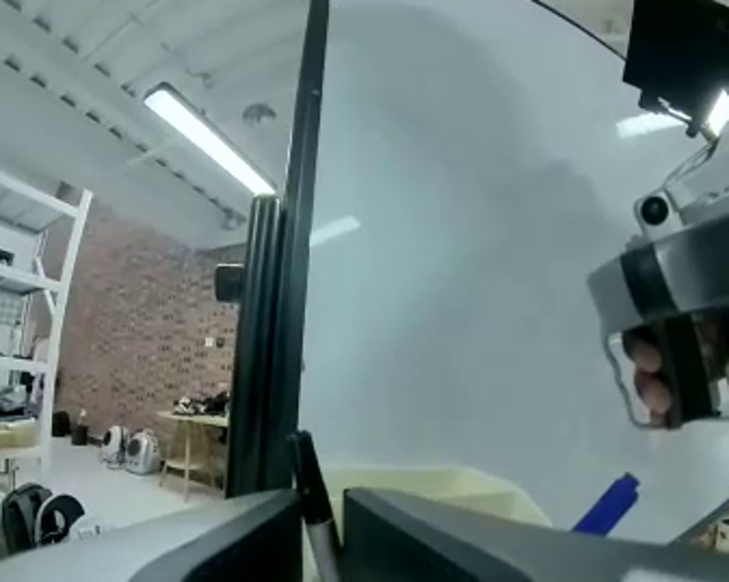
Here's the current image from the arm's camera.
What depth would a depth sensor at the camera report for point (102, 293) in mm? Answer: 3158 millimeters
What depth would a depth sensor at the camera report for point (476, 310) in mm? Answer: 254 millimeters
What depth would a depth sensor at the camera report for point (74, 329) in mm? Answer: 3066 millimeters
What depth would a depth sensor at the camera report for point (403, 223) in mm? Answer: 252 millimeters
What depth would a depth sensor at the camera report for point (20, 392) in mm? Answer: 1163 millimeters
